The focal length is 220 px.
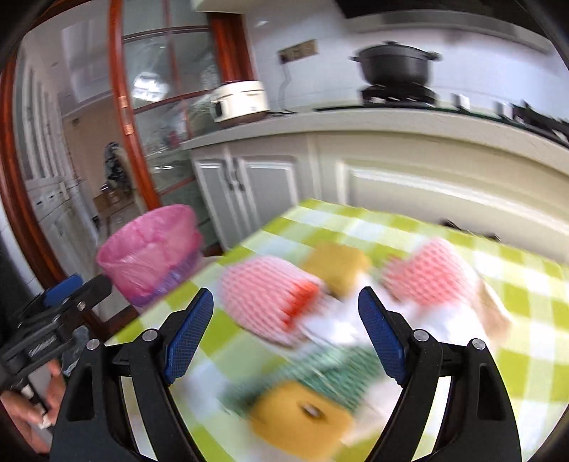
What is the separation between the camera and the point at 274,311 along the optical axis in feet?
0.59

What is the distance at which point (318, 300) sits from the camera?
197 mm

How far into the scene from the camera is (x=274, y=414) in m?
0.12

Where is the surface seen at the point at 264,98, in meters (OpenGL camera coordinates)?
(-0.110, 0.688, -0.954)

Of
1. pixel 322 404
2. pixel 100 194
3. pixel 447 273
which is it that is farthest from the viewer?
pixel 100 194

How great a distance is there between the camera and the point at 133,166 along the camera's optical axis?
2.864 feet

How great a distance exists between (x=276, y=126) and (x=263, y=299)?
434mm

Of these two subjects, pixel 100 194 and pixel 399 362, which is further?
pixel 100 194

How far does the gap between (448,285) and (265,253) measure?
0.917ft

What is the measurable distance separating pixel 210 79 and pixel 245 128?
0.88 m

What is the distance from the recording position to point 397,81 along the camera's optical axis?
414 millimetres

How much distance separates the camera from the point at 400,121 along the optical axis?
29.0cm

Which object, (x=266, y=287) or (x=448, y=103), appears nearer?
(x=266, y=287)

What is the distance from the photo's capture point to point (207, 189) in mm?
1010

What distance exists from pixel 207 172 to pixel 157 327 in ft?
2.59

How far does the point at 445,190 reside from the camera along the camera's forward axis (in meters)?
0.32

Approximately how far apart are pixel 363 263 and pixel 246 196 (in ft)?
2.11

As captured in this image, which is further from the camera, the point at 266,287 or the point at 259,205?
the point at 259,205

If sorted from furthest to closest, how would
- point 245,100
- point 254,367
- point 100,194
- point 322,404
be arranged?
1. point 100,194
2. point 245,100
3. point 254,367
4. point 322,404

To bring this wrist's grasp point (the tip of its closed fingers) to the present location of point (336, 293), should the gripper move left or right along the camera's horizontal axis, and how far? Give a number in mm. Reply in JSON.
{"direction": "right", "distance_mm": 46}

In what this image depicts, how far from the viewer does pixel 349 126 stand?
14.32 inches

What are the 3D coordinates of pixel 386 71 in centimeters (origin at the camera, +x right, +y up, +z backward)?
(26.0, 42.4, -40.8)

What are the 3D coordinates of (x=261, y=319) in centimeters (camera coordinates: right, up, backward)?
(-2.2, -7.6, -18.5)

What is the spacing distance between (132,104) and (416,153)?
1.22m

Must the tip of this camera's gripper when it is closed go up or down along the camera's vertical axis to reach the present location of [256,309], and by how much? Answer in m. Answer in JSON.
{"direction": "down", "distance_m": 0.031}

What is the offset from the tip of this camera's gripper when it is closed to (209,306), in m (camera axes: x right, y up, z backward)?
(-0.042, -0.002, 0.022)

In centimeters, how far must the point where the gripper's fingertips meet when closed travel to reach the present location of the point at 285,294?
5.5
